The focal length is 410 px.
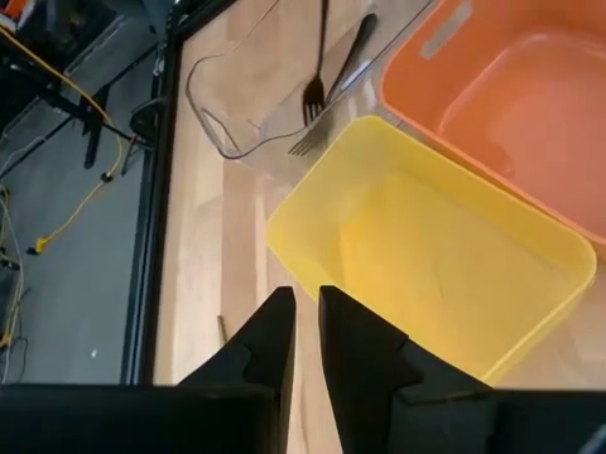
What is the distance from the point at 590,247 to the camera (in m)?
0.20

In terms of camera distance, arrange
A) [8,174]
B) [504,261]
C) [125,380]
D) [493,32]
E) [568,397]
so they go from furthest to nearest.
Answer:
[8,174] > [125,380] > [493,32] > [504,261] > [568,397]

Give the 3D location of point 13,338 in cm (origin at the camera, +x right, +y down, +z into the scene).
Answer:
(-191.7, 73.9, 251.4)

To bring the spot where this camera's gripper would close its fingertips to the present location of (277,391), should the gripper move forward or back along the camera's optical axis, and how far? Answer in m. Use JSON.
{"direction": "back", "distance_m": 0.053}

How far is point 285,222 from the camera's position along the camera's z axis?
13.19 inches

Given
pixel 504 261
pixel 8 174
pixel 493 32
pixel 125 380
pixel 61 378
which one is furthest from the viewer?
pixel 8 174

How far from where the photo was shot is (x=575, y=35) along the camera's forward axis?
1.017ft

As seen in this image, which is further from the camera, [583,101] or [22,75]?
[22,75]

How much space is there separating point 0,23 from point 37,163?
1822 millimetres

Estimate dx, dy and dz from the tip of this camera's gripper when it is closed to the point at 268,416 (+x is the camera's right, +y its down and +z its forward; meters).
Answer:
(-0.004, -0.001, -0.068)

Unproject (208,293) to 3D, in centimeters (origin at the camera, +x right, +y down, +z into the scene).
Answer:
(-10.2, 7.1, 43.3)

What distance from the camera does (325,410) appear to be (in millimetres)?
317

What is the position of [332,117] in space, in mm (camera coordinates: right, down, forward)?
(29, -111, 423)

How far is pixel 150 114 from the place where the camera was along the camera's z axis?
602 mm

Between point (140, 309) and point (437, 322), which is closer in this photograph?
point (437, 322)

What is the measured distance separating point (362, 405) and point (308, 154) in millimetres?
368

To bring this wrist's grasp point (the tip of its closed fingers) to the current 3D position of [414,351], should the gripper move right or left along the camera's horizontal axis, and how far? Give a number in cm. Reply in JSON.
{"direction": "right", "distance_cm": 1.9}

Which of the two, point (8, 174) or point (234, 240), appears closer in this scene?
point (234, 240)

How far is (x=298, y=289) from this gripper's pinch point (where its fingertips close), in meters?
0.26

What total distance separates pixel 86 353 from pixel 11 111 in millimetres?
3415

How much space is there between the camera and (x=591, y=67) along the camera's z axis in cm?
30.1

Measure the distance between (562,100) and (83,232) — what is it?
2.67 m

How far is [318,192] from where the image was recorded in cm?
34.0

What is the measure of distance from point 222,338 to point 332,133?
232mm

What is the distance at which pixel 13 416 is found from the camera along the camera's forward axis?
0.03 m

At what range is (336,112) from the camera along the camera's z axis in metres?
0.42

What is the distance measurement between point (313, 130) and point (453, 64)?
0.15 m
